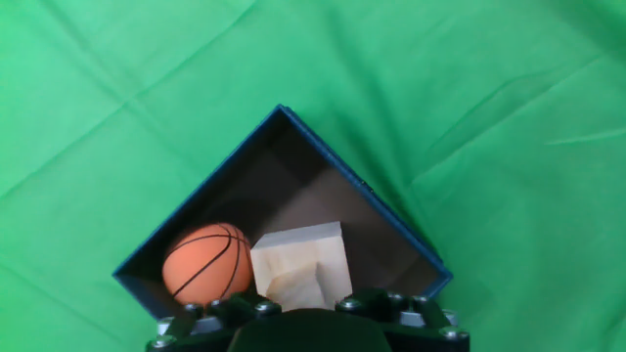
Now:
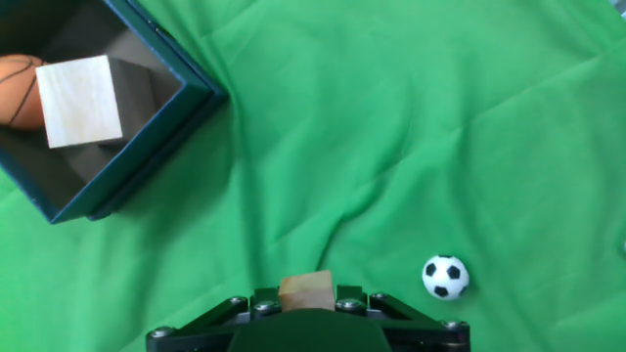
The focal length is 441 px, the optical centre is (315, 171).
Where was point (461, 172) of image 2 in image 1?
out of view
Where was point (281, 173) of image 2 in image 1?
[492, 336]
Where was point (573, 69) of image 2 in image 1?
out of view
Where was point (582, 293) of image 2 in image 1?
out of view
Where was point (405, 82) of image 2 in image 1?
out of view
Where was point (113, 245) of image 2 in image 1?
out of view
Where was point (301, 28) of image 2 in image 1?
[513, 176]
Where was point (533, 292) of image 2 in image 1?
out of view
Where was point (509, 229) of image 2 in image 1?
out of view
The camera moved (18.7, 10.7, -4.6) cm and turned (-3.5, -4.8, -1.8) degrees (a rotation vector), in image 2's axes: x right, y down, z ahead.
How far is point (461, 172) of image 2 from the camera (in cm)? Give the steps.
In image 1: out of view, so can't triangulate
Depth ≈ 35.9 cm
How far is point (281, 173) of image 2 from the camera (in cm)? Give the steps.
In image 1: (492, 336)
Lens distortion: small
With the camera's turn undone = (492, 336) rotated by (3.5, 4.8, 1.8) degrees = (527, 318)
Disparity in x = 527 - 281 = 246 px
Pixels from centre = 527 - 315 = 212 px
Depth = (focal length * move right - pixels from centre * move ahead) / disparity = (441 * 18.7 - 212 * (-4.6)) / 246 = (8246.7 - (-975.2)) / 246 = 9221.9 / 246 = 37.5 cm
